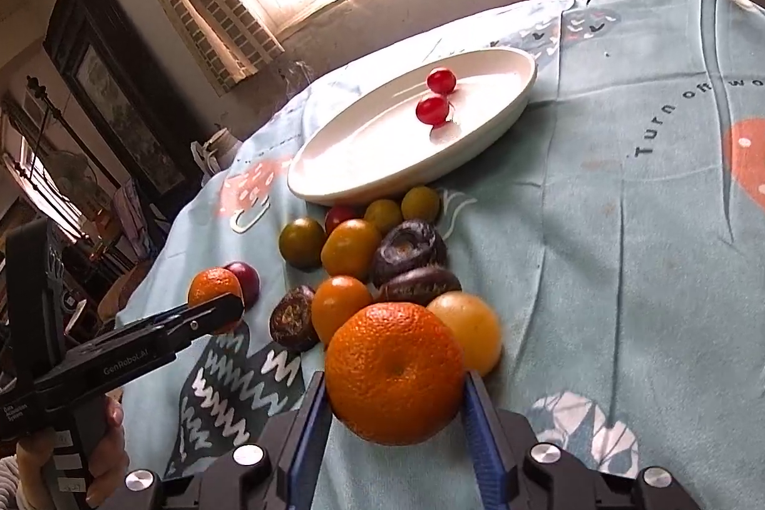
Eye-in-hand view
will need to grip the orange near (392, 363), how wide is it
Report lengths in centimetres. roughly 4.1 centimetres
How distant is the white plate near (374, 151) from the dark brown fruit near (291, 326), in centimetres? roughly 21.2 centimetres
